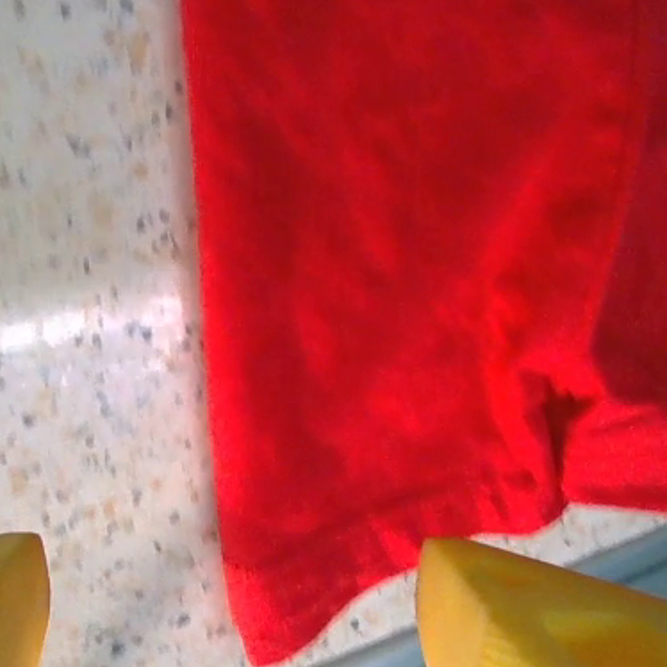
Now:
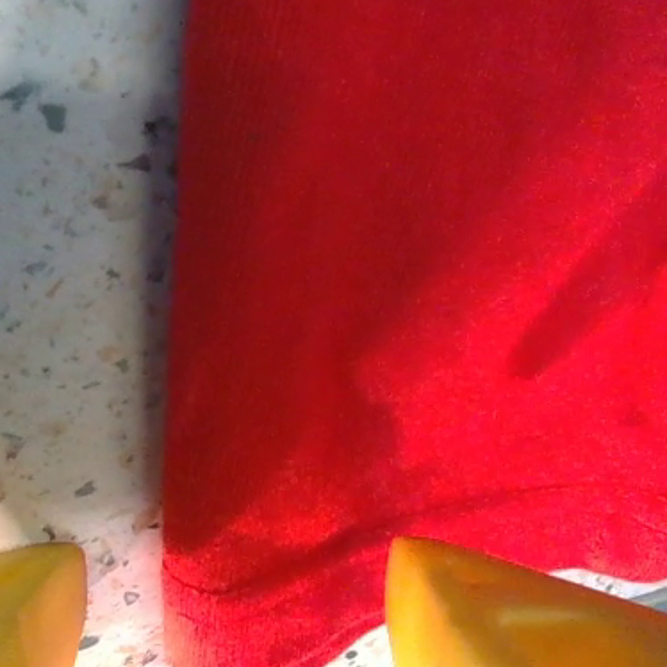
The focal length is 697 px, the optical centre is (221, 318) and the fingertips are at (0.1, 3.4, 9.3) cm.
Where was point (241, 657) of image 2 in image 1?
[275, 608]
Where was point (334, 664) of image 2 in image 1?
[338, 621]
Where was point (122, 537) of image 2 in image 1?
[197, 544]
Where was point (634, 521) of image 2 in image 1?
[506, 496]
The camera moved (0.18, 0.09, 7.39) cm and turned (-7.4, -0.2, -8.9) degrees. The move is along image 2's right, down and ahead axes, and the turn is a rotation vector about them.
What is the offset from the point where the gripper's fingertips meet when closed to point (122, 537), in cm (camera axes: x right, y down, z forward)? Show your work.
Match in image 1: (197, 544)
Lens distortion: small
Without the rotation = (197, 544) rotated by (7.4, 0.2, 8.9) degrees = (173, 442)
Shift in y = 442 - 537 = -95 px
Pixels from centre = 442 - 318 = 124 px
Depth = (focal length · move down - pixels from centre · move ahead) / shift = (697 · 0.09 - 124 · 7.39) / (-95) = (62.73 - 916.36) / (-95) = -853.63 / (-95) = 9.0 cm
Right of the camera = (x - centre x) · depth / focal length = (122 - 221) · 9.0 / 697 = -1.3 cm
Down from the camera = (y - centre y) · depth / focal length = (537 - 318) · 9.0 / 697 = 2.8 cm
From the fingertips = (right, down, depth) - fingertips = (-1.3, 2.8, 9.0) - (0.1, 3.4, 9.3) = (-1.4, -0.6, -0.3) cm
Is that point where the fingertips would close? yes
